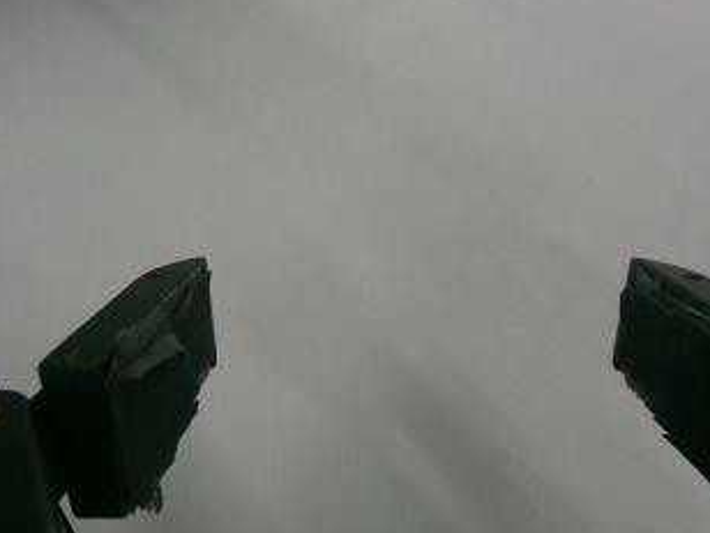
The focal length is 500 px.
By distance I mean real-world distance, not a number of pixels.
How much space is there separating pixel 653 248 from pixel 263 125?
165mm

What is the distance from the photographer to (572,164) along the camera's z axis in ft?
0.661

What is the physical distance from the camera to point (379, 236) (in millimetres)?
191

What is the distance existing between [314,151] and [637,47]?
0.532 feet

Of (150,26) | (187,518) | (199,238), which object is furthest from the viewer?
(150,26)

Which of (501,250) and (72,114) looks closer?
(501,250)

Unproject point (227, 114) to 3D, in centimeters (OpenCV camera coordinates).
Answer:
(-5.8, -6.9, 22.6)

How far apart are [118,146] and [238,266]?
8.6 cm

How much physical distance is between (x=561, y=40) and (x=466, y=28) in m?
0.046

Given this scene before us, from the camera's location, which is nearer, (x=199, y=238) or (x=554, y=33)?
(x=199, y=238)

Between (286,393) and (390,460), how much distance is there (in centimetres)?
3.9

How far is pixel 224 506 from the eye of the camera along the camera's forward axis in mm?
150

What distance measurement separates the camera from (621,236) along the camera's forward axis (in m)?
0.185

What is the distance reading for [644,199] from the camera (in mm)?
192

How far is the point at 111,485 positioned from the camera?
2.67 inches

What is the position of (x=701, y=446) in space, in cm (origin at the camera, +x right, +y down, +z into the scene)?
(5.1, 2.6, 7.2)

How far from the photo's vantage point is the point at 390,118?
219mm

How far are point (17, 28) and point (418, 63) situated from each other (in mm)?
211

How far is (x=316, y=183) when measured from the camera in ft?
0.672

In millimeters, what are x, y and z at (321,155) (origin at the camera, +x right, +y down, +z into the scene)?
(-14, -47, 212)

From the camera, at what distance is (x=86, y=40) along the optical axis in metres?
0.257

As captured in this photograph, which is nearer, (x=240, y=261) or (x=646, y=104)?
(x=240, y=261)

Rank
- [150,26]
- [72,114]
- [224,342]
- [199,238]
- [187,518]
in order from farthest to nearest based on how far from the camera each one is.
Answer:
[150,26], [72,114], [199,238], [224,342], [187,518]
